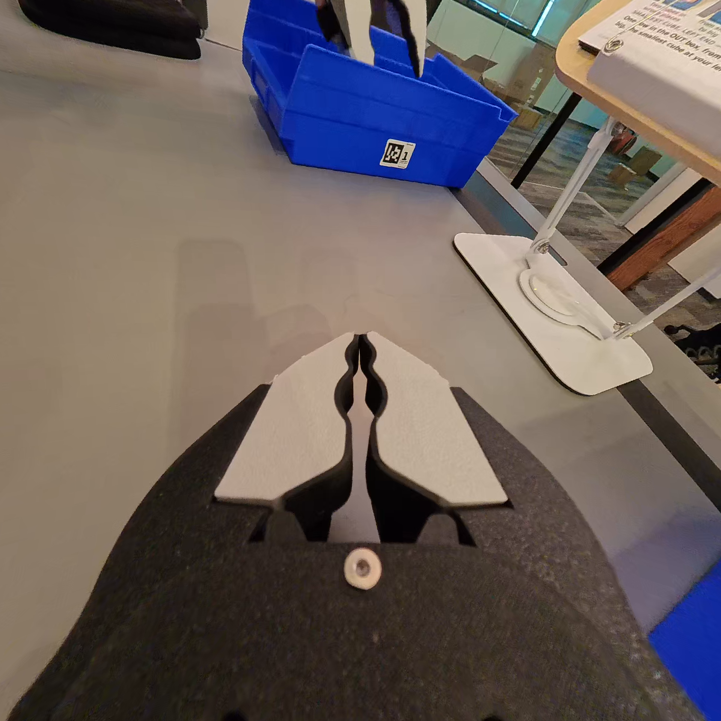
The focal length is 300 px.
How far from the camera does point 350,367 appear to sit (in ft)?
0.336

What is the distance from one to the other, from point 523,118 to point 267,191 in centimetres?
569.1

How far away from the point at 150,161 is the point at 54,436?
0.834ft

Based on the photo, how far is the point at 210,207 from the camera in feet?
0.850

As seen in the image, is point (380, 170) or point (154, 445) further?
point (380, 170)

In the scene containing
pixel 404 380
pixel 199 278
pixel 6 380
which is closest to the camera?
pixel 404 380

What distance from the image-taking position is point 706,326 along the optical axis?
239.9 cm

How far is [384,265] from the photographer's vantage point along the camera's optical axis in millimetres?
289

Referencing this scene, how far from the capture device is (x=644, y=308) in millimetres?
2202

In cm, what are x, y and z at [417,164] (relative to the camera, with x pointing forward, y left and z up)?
(39.5, -7.5, 25.6)

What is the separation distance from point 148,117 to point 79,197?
0.512 feet

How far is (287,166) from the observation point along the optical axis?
33.9 cm

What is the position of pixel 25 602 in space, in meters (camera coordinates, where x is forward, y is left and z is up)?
(0.107, 0.119, -0.086)

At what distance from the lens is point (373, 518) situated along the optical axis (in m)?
0.159

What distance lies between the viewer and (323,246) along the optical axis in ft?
0.910

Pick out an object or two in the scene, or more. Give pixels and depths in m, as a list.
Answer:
- bin (390, 117): 0.331 m
- instruction board (663, 58): 0.223 m
- grey table (156, 234): 0.224 m

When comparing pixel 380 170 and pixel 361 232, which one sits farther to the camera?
pixel 380 170

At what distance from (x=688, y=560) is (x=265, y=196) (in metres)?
0.440
